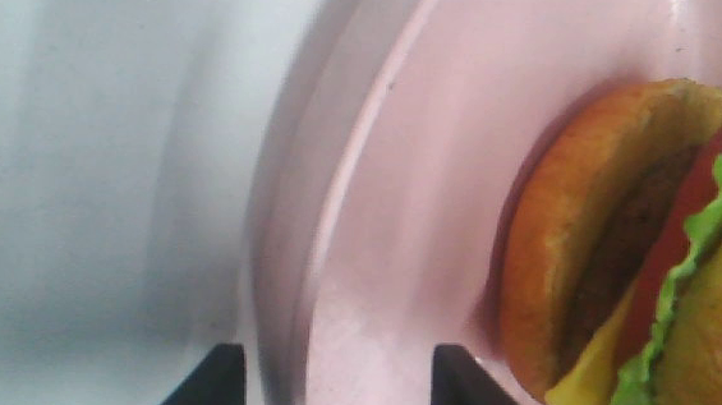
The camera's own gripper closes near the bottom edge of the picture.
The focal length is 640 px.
**whats the distance gripper tips -> the burger at (629, 312)
Measure in millimetres.**
Roughly 73 millimeters

**whats the distance gripper tips -> the pink plate at (444, 197)
Measure in millimetres.**
Roughly 63 millimeters

